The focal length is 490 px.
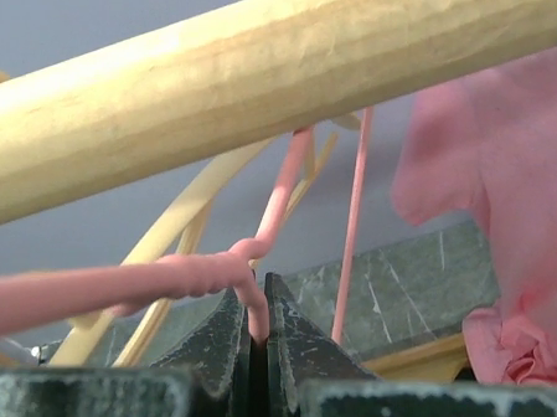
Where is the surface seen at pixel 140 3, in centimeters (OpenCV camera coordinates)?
(-11.4, -16.9, 40.0)

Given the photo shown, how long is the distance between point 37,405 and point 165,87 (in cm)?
6.6

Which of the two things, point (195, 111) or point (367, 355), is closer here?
point (195, 111)

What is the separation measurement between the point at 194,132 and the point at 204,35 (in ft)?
0.059

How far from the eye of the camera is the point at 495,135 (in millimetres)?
374

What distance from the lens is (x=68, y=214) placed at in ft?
1.833

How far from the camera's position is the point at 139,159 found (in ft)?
0.312

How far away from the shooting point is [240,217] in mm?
616

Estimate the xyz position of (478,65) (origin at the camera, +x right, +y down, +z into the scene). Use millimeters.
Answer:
(40, -28, 97)

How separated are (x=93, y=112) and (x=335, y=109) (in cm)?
4.7

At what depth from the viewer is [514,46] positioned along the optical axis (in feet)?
0.313

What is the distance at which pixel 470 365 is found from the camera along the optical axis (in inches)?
21.72

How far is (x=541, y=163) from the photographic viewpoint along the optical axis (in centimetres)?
33.3

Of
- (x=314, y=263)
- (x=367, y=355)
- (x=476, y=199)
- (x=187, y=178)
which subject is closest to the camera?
(x=476, y=199)

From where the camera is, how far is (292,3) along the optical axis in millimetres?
91

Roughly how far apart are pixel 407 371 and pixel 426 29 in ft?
1.780

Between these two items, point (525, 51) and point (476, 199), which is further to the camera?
point (476, 199)
